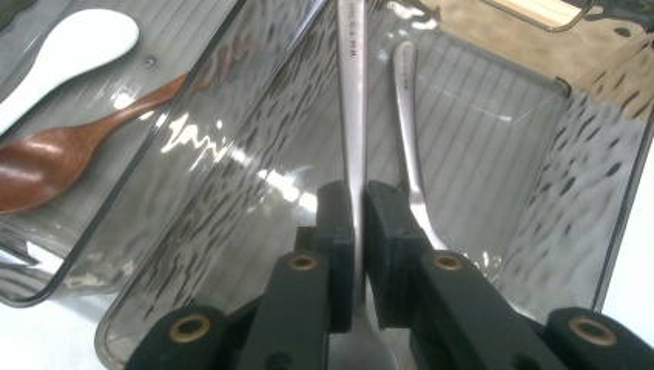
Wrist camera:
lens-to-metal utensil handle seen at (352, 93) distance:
8.9 cm
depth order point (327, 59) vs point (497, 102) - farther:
Point (497, 102)
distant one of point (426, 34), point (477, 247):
Point (426, 34)
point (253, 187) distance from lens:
18.6 cm
